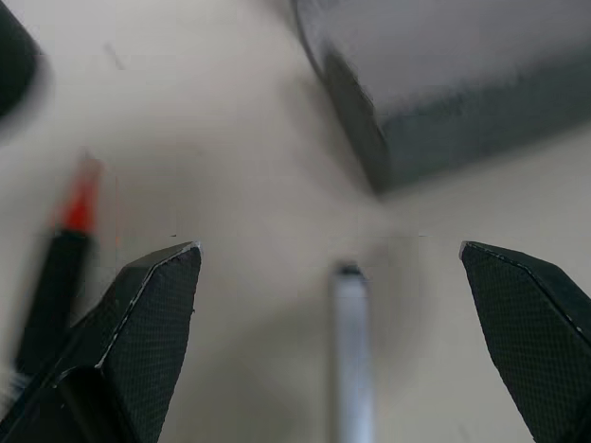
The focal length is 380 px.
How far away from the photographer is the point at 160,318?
74 millimetres

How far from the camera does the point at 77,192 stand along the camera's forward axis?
135 mm

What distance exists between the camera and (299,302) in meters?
0.12

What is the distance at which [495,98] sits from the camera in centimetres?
10.9

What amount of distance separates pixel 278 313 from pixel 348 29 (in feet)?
0.39

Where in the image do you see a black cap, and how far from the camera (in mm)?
[349,270], 118 mm

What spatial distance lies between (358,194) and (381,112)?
31 mm

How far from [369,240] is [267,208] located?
3.6 centimetres

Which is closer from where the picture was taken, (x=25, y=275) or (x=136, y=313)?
(x=136, y=313)

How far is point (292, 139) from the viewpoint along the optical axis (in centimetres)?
14.0

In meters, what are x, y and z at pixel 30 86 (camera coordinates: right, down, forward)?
(-0.109, -0.056, 0.154)

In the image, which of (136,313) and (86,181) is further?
(86,181)

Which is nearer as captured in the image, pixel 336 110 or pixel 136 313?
pixel 136 313

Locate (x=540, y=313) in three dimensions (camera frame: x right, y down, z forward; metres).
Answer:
(0.045, 0.017, 0.068)

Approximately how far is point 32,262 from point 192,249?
7.0 centimetres

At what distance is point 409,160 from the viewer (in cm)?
12.0

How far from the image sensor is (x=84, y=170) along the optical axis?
13.8 cm

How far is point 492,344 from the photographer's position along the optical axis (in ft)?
0.28
